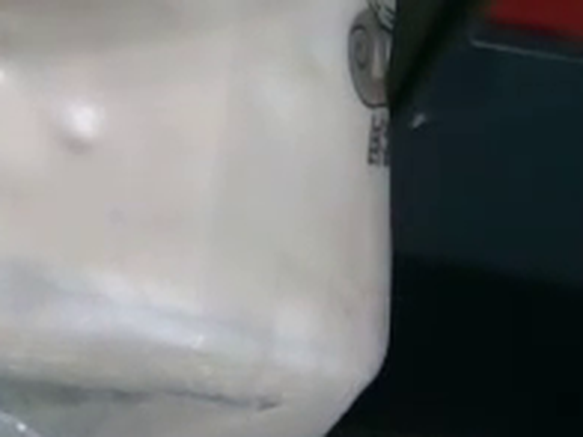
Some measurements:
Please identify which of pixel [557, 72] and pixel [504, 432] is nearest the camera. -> pixel [557, 72]
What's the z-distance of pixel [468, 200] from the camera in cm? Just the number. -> 47.9
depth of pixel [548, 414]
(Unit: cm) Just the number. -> 54.7
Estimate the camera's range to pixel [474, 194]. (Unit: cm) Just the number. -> 47.6
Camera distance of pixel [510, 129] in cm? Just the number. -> 44.6
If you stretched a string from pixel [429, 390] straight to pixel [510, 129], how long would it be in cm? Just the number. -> 16.1
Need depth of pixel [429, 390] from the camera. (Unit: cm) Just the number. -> 54.0
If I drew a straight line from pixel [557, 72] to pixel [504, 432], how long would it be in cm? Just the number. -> 20.6
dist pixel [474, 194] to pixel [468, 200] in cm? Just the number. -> 0.5
